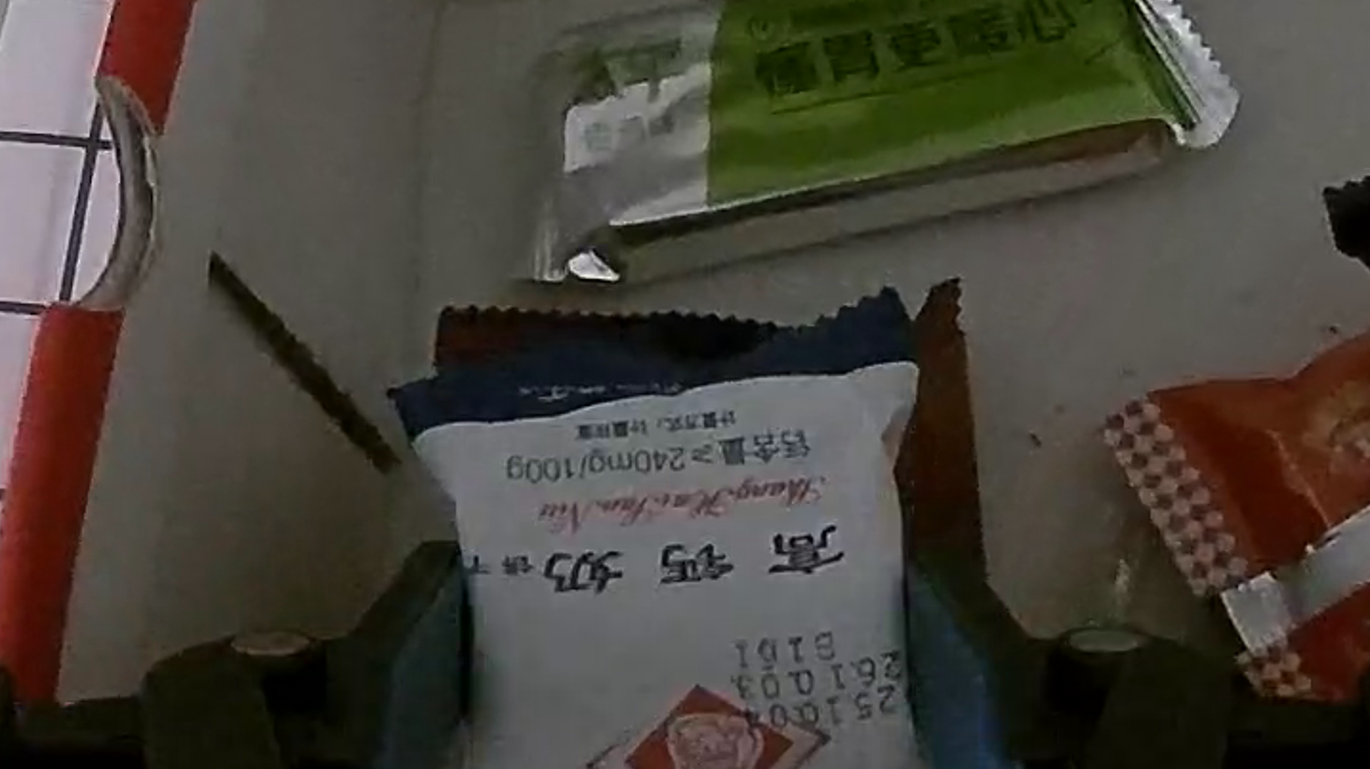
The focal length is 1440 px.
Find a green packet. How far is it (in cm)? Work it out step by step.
Pixel: (716, 128)
Endpoints: (547, 165), (1192, 28)
Apparent size = √((1192 - 547)² + (165 - 28)²) = 659 px
Physical size ≈ 11.6 cm
Distance from the camera = focal length × physical size / apparent size = 1440 × 11.6 / 659 = 25.3 cm
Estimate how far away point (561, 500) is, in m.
0.150
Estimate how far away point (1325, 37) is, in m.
0.252
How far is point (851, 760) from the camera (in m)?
0.138
